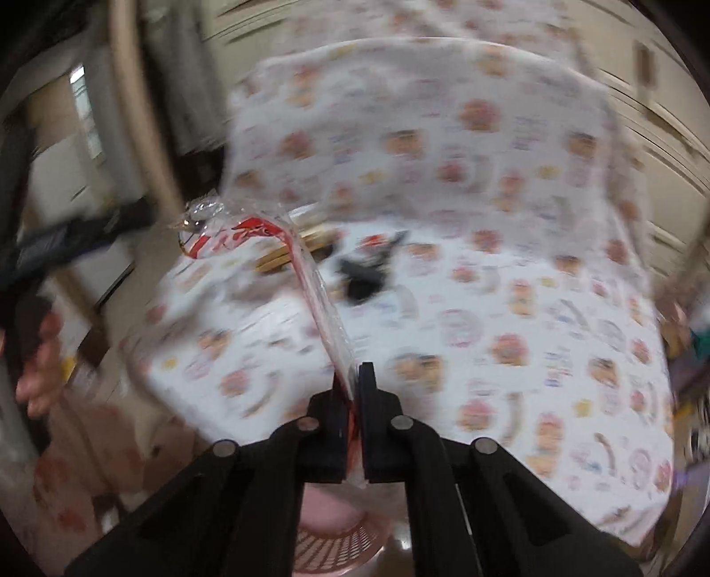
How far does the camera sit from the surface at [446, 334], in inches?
approximately 8 in

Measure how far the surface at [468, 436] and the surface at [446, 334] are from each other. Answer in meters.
approximately 0.08 m

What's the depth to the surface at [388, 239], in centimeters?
approximately 28 cm

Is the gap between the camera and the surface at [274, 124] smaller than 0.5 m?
yes

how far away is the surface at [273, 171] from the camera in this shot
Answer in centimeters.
approximately 25 cm

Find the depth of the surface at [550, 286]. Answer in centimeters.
approximately 22 cm

